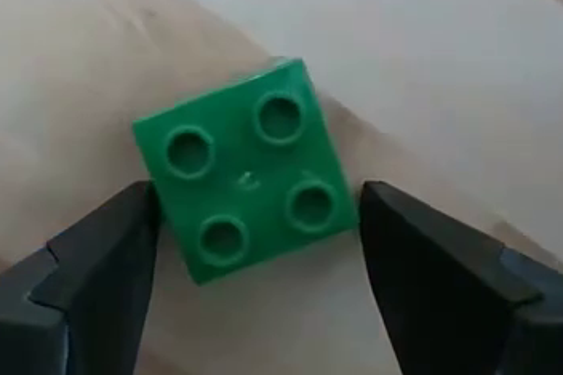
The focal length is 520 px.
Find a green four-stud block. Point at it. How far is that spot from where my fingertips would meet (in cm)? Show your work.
Where the fingertips would meet: at (258, 203), depth ≈ 10.9 cm
Green four-stud block: at (247, 189), depth ≈ 9.6 cm
Forward = object depth - fingertip depth = 9.6 - 10.9 = -1.3 cm
Right of the fingertips ≈ -0.3 cm
Down from the fingertips ≈ -0.5 cm
Distance = √(forward² + right² + down²) = √((-1.3)² + (-0.3)² + (-0.5)²) = 1.4 cm
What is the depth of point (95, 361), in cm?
7.1
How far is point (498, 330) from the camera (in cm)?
6.1
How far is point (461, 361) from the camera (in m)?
0.069
